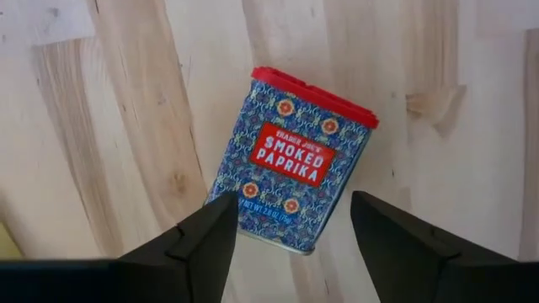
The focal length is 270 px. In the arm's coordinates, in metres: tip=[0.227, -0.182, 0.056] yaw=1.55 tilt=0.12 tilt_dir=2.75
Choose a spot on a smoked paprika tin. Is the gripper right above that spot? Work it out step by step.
Smoked paprika tin: at (301, 130)
Where the gripper would land: (290, 181)
Error right in the picture ≈ 0.004 m
Error up in the picture ≈ 0.024 m
Picture right, in the arm's axes = (cos(yaw), sin(yaw)) = (cos(1.55), sin(1.55)) = (0.021, 1.000)
Picture up, in the arm's axes = (-sin(yaw), cos(yaw)) = (-1.000, 0.021)
Move = error right · picture right + error up · picture up = 0.004 · (0.021, 1.000) + 0.024 · (-1.000, 0.021) = (-0.024, 0.005) m
New position = tip + move = (0.227, -0.182) + (-0.024, 0.005) = (0.203, -0.177) m
Length of the move = √((-0.024)² + 0.005²) = 0.025 m
Lined up (within 0.02 m)? 0.025 ≥ 0.02, so no
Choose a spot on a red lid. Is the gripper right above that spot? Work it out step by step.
Red lid: at (264, 74)
Where the gripper would land: (290, 181)
Error right in the picture ≈ -0.012 m
Error up in the picture ≈ 0.050 m
Picture right, in the arm's axes = (cos(yaw), sin(yaw)) = (cos(1.55), sin(1.55)) = (0.021, 1.000)
Picture up, in the arm's axes = (-sin(yaw), cos(yaw)) = (-1.000, 0.021)
Move = error right · picture right + error up · picture up = -0.012 · (0.021, 1.000) + 0.050 · (-1.000, 0.021) = (-0.050, -0.011) m
New position = tip + move = (0.227, -0.182) + (-0.050, -0.011) = (0.177, -0.193) m
Length of the move = √((-0.050)² + (-0.011)²) = 0.051 m
Lined up (within 0.02 m)? 0.051 ≥ 0.02, so no
